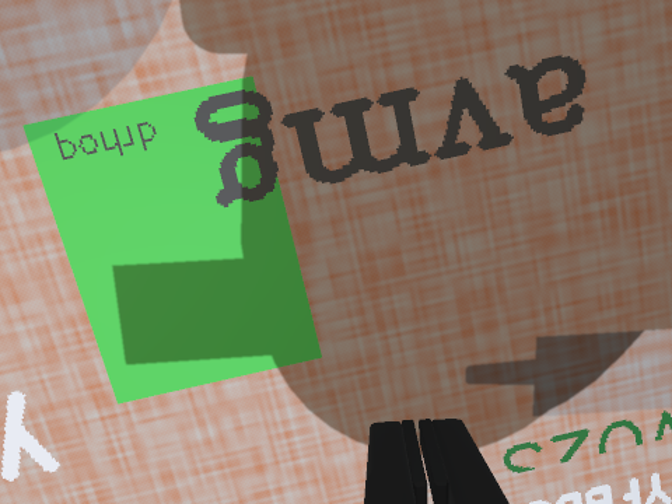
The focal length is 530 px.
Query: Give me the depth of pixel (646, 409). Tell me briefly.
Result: Looks like 4.8 inches.
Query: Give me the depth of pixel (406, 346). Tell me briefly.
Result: Looks like 4.7 inches.
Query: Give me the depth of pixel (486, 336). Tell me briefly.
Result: Looks like 4.6 inches.
